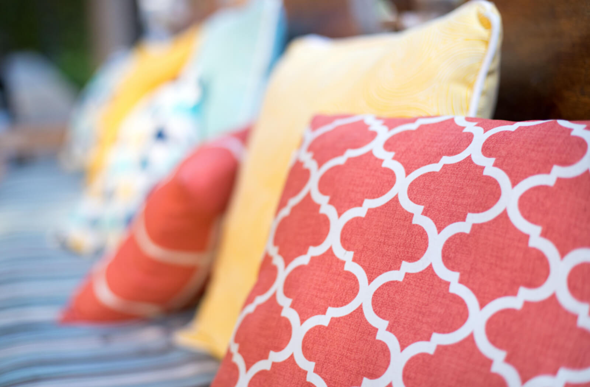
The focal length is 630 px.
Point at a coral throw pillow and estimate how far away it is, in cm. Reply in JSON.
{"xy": [166, 242], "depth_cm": 85.7}
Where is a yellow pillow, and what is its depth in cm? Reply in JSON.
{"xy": [139, 86], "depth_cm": 154.3}
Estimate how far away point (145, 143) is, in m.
1.161
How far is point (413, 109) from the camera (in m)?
0.692
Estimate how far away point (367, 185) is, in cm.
60.8
